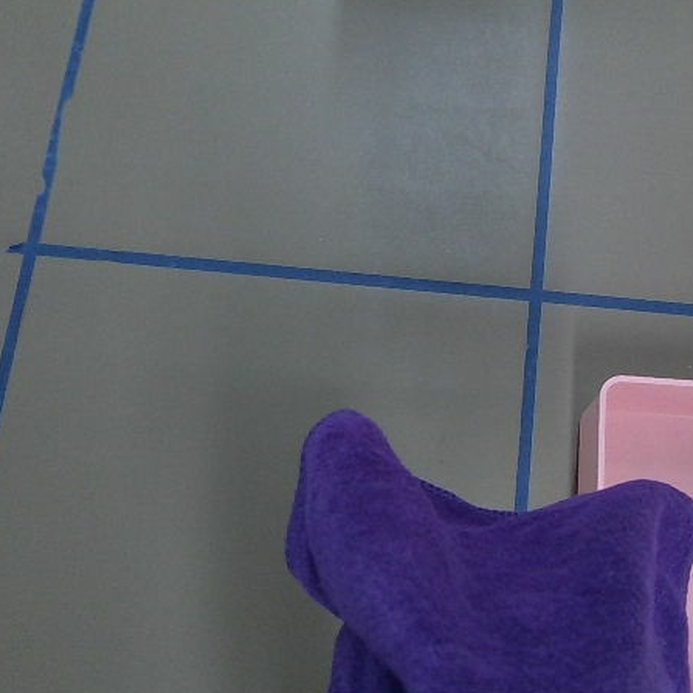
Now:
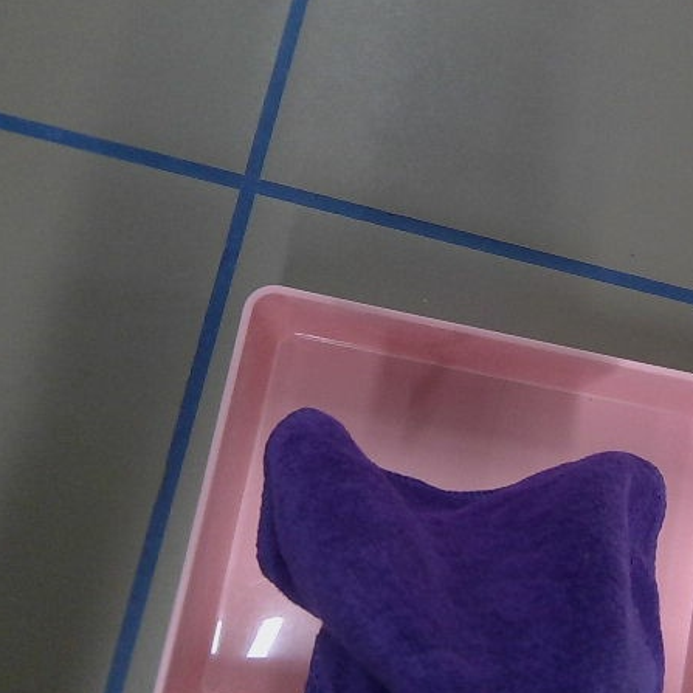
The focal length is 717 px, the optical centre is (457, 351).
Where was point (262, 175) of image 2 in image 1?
[544, 287]
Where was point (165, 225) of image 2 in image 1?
[478, 338]
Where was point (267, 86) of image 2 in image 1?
[535, 215]
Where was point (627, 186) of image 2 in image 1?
out of view
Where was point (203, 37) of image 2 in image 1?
[481, 187]
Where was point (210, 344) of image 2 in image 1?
[529, 427]
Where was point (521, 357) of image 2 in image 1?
out of view
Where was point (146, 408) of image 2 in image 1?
[490, 485]
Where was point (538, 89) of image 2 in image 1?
out of view
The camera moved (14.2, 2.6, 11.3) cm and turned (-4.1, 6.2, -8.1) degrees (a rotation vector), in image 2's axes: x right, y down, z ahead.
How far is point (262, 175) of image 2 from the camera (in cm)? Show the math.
In image 1: (544, 287)
Lens distortion: small
With the camera's turn undone = (544, 287) rotated by (4.1, -6.2, 8.1) degrees = (478, 243)
Shift in x = 478 - 262 = 216 px
Pixels from centre = 478 - 457 = 21 px
Depth = (focal length * move right - pixels from centre * move ahead) / shift = (717 * 14.2 - 21 * 11.3) / 216 = (10181.4 - 237.3) / 216 = 9944.1 / 216 = 46.0 cm
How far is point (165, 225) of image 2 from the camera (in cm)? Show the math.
In image 1: (478, 338)
Lens distortion: small
With the camera's turn undone = (478, 338) rotated by (4.1, -6.2, 8.1) degrees = (406, 284)
Shift in x = 406 - 165 = 241 px
Pixels from centre = 406 - 457 = -51 px
Depth = (focal length * move right - pixels from centre * move ahead) / shift = (717 * 14.2 - (-51) * 11.3) / 241 = (10181.4 - (-576.3)) / 241 = 10757.7 / 241 = 44.6 cm
